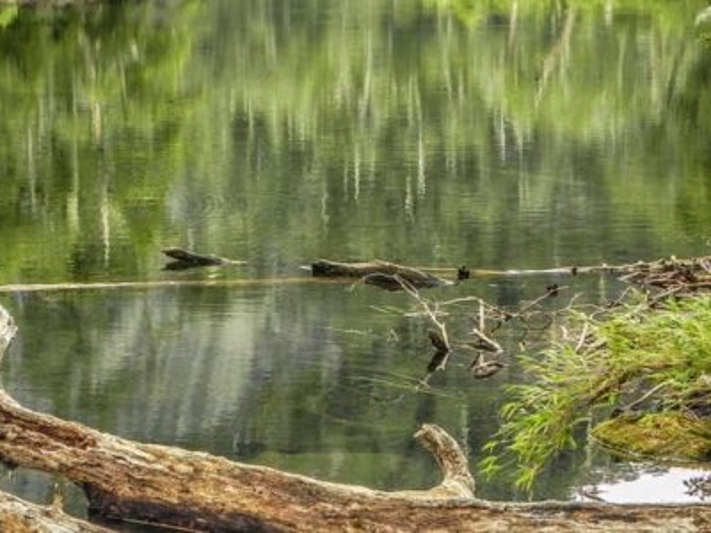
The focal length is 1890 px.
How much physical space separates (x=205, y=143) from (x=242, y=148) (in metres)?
2.87

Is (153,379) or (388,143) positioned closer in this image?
(153,379)

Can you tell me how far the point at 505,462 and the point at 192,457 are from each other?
4.91 metres

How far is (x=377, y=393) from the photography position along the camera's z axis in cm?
2418

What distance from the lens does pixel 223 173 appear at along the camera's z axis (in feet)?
164

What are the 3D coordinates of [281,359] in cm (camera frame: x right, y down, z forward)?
(-103, 131, 2648)

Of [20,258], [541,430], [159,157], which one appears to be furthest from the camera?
[159,157]

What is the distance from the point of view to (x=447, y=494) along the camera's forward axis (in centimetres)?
1640

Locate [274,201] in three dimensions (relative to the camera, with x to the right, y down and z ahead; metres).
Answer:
(-1.86, -1.49, 43.43)

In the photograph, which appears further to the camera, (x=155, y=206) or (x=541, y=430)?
(x=155, y=206)

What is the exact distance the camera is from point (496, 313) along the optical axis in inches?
1069

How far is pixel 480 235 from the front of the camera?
38274mm

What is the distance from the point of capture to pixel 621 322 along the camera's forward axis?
1733 centimetres

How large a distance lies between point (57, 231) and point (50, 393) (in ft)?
48.7

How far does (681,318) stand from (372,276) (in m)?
14.0

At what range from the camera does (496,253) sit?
35401 millimetres

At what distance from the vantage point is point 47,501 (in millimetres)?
18495

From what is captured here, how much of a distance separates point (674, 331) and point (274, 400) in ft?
27.4

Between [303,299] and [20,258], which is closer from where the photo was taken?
[303,299]

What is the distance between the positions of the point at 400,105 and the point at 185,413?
157 ft

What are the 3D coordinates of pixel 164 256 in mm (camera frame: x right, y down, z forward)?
(-3504, -179, 34614)

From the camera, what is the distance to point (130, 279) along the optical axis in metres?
32.2

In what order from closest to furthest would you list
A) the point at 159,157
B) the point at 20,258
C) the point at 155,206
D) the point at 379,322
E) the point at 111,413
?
1. the point at 111,413
2. the point at 379,322
3. the point at 20,258
4. the point at 155,206
5. the point at 159,157
